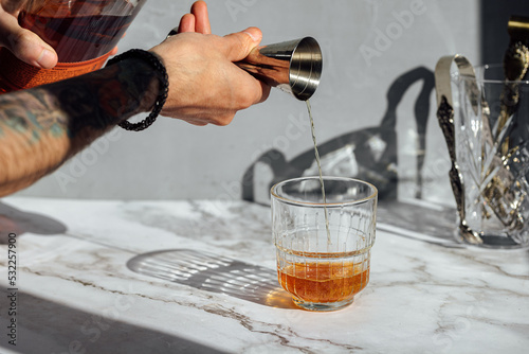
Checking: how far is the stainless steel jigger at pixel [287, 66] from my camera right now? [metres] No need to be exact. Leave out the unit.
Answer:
0.81
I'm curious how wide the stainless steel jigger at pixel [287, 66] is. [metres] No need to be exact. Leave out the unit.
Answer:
0.04
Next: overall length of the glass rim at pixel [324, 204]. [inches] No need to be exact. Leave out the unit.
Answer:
3
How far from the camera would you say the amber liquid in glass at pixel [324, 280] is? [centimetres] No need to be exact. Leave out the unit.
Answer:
80
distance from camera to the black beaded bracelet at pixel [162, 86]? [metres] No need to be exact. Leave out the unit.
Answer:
0.74
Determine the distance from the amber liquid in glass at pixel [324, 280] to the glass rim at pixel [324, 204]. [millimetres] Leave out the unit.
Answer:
60
